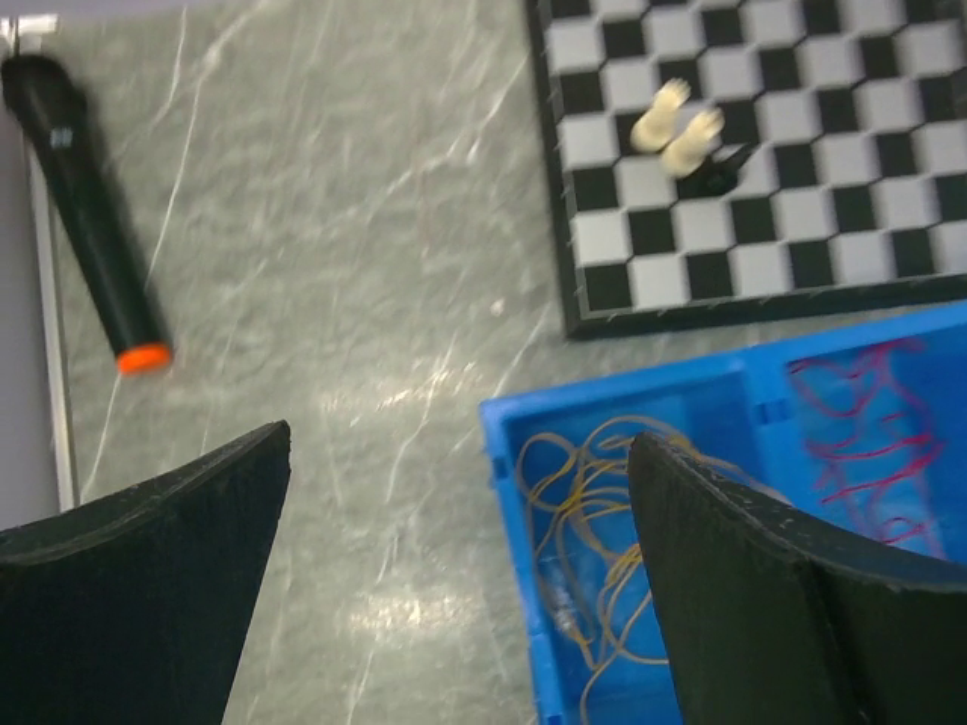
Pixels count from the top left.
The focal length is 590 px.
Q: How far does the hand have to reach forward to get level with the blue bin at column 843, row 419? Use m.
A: 0.158
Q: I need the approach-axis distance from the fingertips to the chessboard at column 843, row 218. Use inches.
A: 10.3
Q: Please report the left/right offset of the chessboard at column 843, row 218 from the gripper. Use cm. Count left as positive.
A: -25.6
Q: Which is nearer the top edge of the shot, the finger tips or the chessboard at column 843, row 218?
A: the chessboard at column 843, row 218
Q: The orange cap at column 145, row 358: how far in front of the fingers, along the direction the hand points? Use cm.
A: 18.0
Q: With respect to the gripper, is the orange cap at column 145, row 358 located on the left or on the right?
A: left
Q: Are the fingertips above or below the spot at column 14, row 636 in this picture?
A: above
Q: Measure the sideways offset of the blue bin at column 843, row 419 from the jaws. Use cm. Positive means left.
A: -26.1
